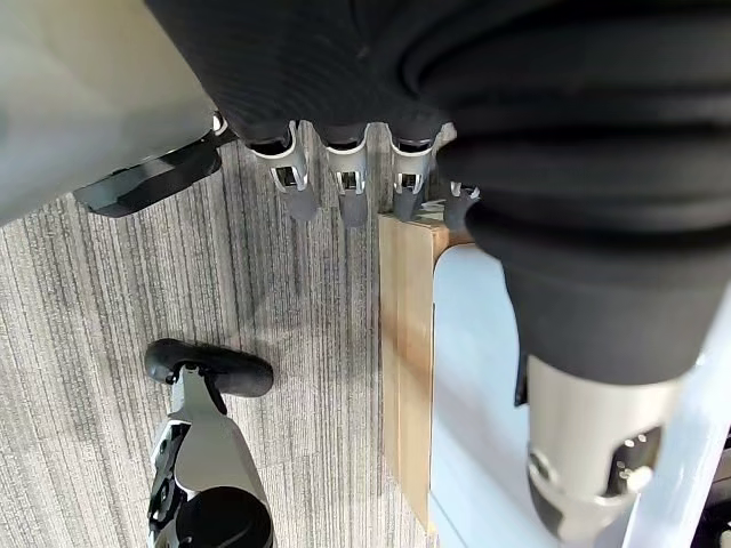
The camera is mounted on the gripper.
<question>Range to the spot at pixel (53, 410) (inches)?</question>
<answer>21.3 inches.</answer>
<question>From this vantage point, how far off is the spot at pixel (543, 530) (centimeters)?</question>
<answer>27.6 centimeters.</answer>
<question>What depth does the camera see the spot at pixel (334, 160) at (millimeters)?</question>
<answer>153 millimeters.</answer>
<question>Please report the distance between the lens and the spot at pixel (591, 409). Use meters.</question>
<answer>0.067 meters.</answer>
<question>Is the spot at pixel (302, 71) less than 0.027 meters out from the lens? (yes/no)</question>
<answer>No.</answer>
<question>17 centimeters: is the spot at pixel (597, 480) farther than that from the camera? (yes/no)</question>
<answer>No.</answer>
